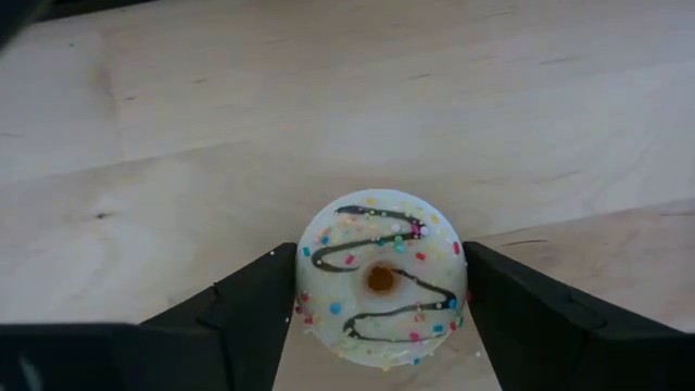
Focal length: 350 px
In terms of distance from the camera, does the small white donut at (380, 276) exceed the point at (173, 82)?
=> no
In terms of distance from the camera, does the point at (645, 153) exceed the point at (544, 373)?
=> yes
In terms of distance from the camera, does the point at (252, 264) exceed the point at (121, 34)?
=> no
